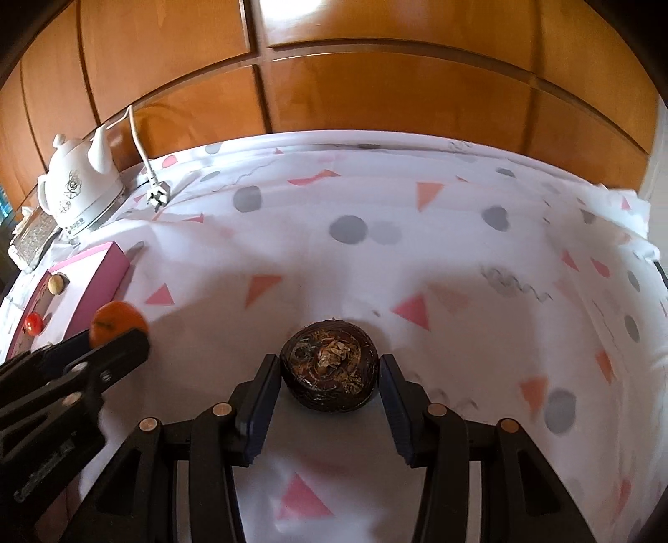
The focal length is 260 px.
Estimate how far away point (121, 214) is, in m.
0.276
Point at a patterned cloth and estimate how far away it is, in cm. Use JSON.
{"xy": [509, 281], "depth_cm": 15.7}
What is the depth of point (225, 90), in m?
0.262
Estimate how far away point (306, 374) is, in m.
0.105
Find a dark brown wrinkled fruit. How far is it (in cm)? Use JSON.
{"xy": [330, 359], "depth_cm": 10.6}
